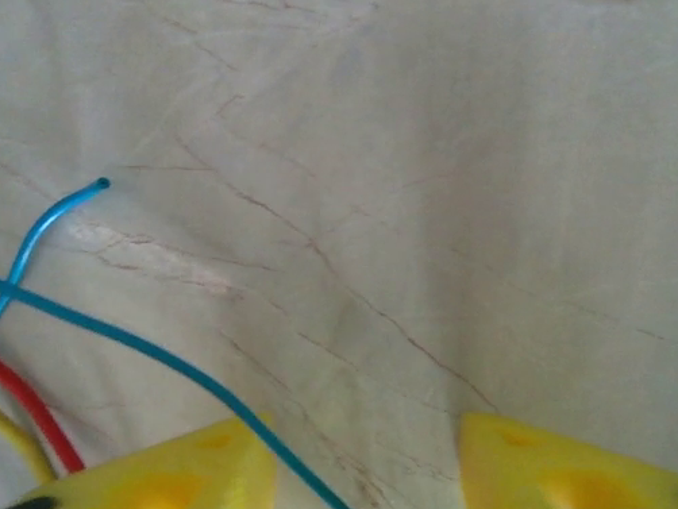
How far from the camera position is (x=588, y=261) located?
0.262ft

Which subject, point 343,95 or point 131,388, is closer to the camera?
point 343,95

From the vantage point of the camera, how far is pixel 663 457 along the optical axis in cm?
8.7

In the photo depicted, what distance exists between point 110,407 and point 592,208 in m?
0.09

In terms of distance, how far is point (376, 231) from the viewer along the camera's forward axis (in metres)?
0.08

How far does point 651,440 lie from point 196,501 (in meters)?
0.07

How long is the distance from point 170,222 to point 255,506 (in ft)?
0.15

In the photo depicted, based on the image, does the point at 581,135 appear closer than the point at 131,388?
Yes

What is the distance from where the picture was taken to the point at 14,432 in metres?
0.10

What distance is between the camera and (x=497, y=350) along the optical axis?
8.6 cm

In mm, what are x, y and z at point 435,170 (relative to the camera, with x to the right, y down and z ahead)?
(15, -13, 79)

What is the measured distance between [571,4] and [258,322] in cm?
6.8

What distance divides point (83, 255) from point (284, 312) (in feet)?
0.12

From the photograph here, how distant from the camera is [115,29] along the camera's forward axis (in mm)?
81

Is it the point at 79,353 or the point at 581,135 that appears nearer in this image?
the point at 581,135

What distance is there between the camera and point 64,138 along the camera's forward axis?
0.09m

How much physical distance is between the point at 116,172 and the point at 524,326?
0.07 m

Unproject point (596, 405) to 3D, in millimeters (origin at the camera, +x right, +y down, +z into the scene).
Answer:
(43, 25, 86)

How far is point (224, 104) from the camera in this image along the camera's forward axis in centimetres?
8.2

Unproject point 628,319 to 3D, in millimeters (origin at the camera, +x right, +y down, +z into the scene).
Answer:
(45, 10, 81)

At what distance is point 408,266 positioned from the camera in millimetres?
85
